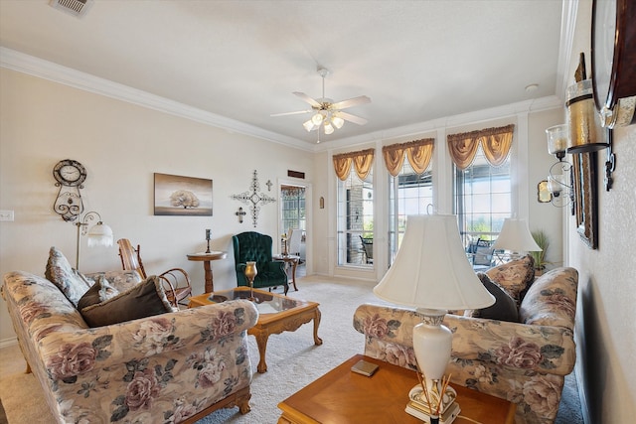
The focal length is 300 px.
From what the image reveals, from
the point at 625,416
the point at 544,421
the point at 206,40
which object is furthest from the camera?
the point at 206,40

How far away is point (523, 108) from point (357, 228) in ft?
11.5

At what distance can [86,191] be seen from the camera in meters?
3.63

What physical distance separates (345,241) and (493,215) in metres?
2.86

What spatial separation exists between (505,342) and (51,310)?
2.09 meters

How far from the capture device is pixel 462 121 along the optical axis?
5.09 meters

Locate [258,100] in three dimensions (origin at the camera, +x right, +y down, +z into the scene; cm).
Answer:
(-85, -159, 436)

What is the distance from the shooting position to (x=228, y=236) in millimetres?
5152

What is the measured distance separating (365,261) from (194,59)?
466cm

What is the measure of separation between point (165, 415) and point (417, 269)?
1.52 meters

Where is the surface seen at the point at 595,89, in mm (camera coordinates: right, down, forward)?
(924, -407, 1014)

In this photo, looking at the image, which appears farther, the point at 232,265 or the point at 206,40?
the point at 232,265

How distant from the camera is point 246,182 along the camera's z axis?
550 cm

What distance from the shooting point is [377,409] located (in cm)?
111

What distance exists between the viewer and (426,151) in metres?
5.38

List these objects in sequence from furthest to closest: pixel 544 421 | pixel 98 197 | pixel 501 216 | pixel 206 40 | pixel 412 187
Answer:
1. pixel 412 187
2. pixel 501 216
3. pixel 98 197
4. pixel 206 40
5. pixel 544 421

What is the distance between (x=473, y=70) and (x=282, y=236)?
403cm

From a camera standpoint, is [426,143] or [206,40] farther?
[426,143]

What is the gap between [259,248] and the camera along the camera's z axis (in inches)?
205

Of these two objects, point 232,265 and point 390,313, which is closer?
point 390,313

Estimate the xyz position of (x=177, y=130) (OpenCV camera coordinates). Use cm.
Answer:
(-209, -121, 452)

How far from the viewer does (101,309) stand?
1.55 meters

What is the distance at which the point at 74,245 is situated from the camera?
353 centimetres
